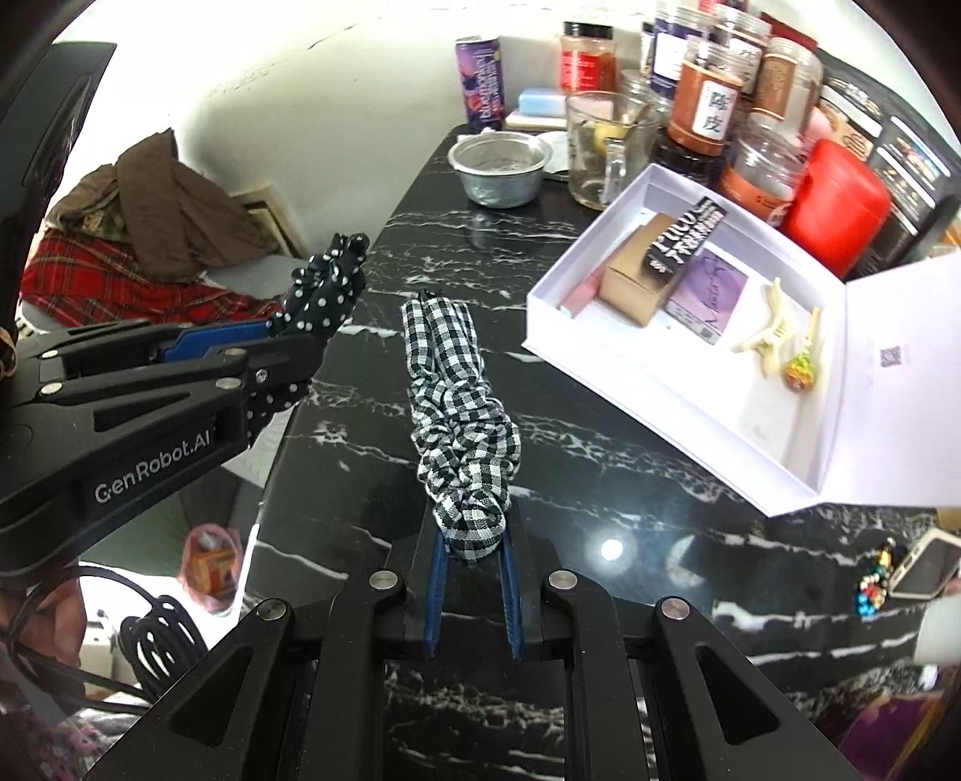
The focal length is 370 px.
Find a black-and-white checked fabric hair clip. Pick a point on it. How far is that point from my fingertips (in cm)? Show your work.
Where the fingertips would meet: pixel (476, 511), depth ≈ 12.9 cm
Black-and-white checked fabric hair clip: pixel (465, 437), depth ≈ 11.1 cm
Ahead = object depth − fingertip depth = 11.1 − 12.9 = -1.8 cm
Right of the fingertips ≈ -0.3 cm
Down from the fingertips ≈ -2.8 cm
Straight-line distance = √(ahead² + right² + down²) = √((-1.8)² + (-0.3)² + (-2.8)²) = 3.3 cm
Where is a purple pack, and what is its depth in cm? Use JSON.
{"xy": [709, 291], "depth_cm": 24.3}
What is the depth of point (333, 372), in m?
0.277
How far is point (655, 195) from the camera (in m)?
0.287
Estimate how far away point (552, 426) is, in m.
0.239
